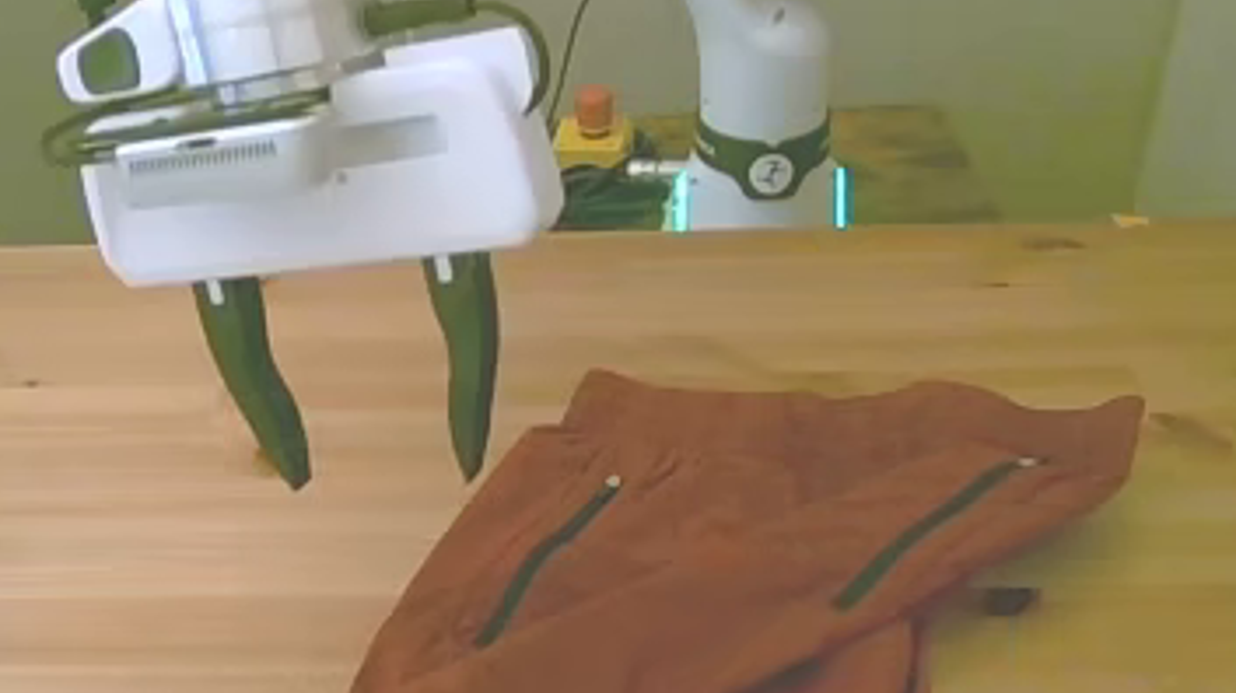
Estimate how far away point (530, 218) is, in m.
0.525
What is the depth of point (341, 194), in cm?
54.3
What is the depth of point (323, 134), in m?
0.540
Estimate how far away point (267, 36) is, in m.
0.505
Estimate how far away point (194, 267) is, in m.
0.576
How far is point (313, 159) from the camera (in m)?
0.542
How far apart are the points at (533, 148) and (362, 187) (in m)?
0.071
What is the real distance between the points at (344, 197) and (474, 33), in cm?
8.2
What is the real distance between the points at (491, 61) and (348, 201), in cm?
8.2
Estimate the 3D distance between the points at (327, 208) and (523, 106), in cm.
9.0
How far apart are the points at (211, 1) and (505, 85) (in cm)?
11.0
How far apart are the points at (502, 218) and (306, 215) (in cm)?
8.2
